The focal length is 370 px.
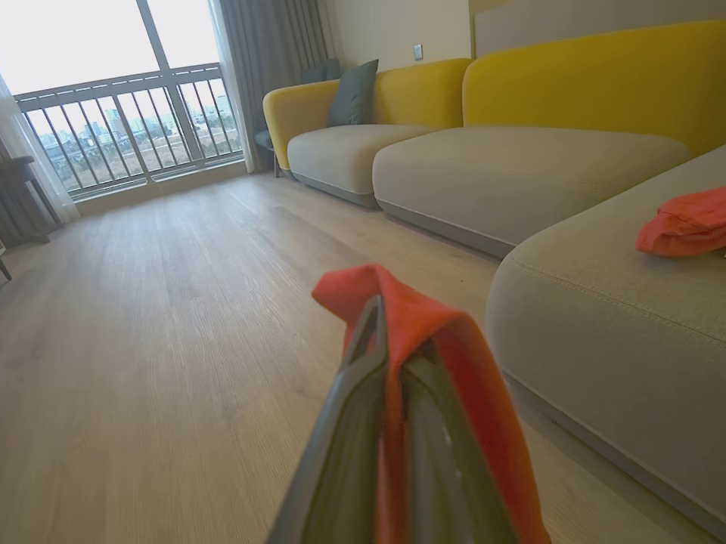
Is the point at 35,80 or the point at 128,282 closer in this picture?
the point at 128,282

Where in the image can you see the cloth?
[466,362]

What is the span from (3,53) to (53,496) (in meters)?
3.707

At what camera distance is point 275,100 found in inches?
110.07

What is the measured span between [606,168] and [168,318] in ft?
4.961

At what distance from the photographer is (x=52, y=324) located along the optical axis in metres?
1.560

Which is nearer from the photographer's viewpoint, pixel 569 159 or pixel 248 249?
pixel 569 159

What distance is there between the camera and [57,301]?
1.757m

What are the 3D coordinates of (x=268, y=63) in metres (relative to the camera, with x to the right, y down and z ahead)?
(-0.892, -1.960, 3.505)

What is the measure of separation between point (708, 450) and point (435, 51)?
269.2 cm

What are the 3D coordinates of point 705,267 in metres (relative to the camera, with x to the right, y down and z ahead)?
(0.432, -0.005, 0.418)

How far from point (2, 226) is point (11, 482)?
265.0cm

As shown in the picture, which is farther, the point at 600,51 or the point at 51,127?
the point at 51,127

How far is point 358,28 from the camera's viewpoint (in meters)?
3.127

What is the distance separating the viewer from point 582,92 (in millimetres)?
1332

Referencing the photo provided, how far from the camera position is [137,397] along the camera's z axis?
1.055 m

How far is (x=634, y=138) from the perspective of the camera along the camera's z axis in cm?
107.1

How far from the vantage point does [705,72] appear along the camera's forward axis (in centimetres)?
97.3
